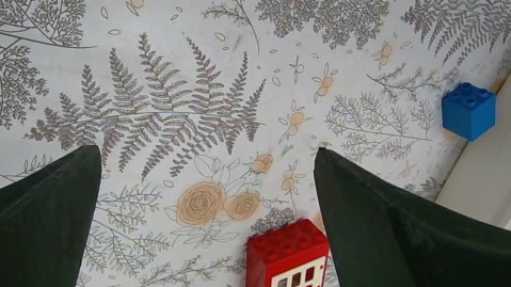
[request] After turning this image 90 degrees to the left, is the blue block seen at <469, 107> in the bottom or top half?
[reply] Top.
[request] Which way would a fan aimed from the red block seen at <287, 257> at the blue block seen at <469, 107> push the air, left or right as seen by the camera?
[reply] Right.
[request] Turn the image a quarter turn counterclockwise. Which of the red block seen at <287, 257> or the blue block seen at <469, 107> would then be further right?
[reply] The red block.
